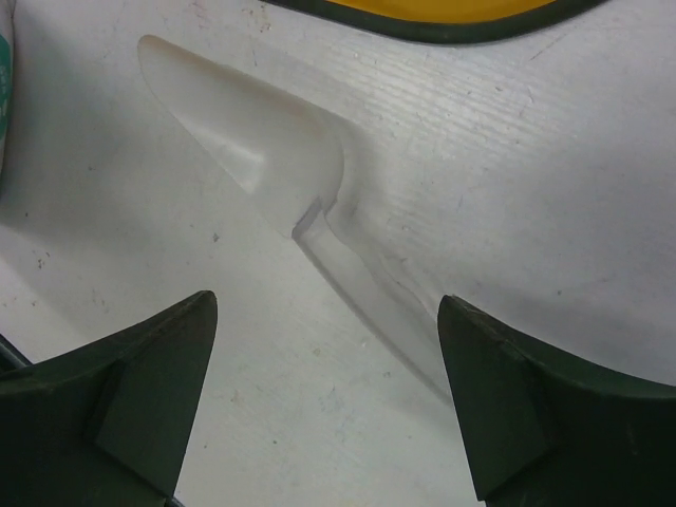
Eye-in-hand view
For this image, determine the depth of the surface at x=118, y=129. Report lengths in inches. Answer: Its depth is about 11.0 in.
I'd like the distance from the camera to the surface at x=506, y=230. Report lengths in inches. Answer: Looks like 7.2 in.
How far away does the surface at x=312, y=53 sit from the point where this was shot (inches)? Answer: Roughly 8.2 in.
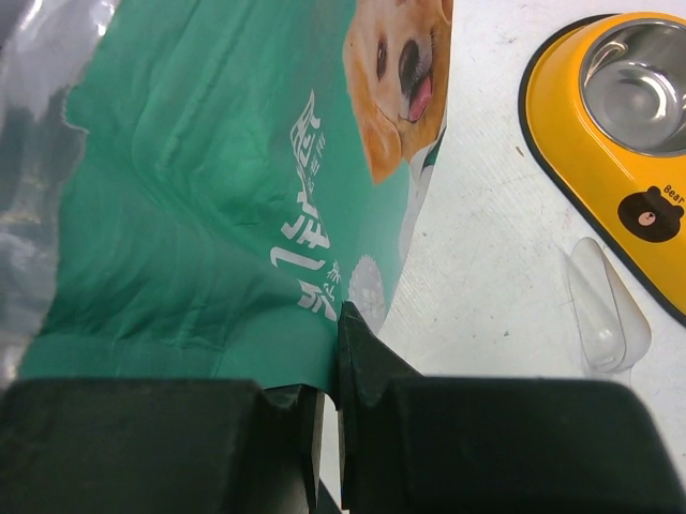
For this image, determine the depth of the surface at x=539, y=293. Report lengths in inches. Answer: Its depth is about 16.0 in.
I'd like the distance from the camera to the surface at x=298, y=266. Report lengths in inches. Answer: Looks like 4.7 in.
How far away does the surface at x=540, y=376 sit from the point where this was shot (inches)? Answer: Roughly 15.5 in.
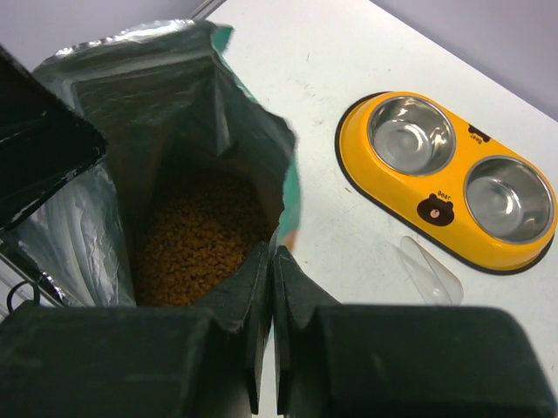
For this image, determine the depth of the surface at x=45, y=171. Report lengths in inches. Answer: Its depth is about 5.0 in.
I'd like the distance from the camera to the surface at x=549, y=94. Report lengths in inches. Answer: Looks like 23.2 in.
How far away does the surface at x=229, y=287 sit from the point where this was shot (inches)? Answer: Roughly 3.7 in.
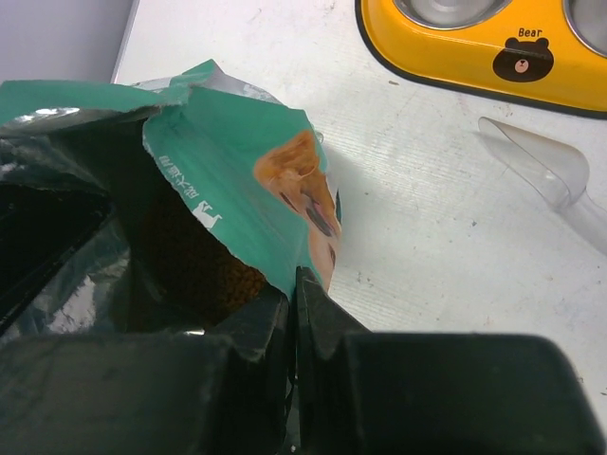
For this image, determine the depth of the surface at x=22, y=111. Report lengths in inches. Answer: Its depth is about 4.1 in.
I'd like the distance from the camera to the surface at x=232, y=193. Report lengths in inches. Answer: Looks like 4.7 in.
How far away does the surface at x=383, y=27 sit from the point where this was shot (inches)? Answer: Roughly 16.3 in.
